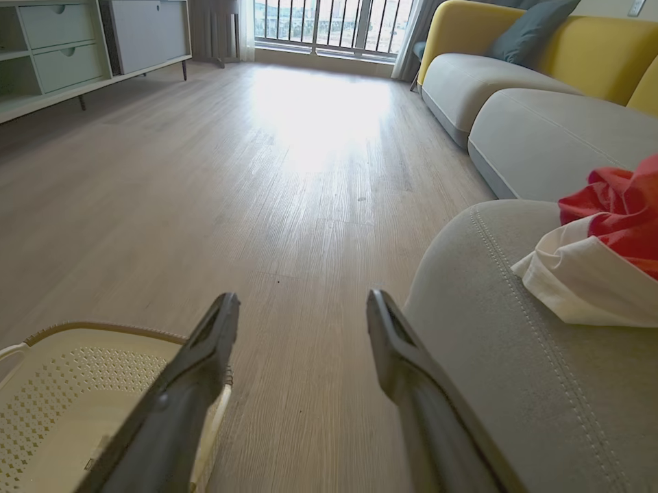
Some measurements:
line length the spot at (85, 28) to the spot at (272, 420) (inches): 69.3
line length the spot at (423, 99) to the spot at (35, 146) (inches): 97.5
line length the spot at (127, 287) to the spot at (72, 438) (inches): 13.5
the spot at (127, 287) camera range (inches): 28.8
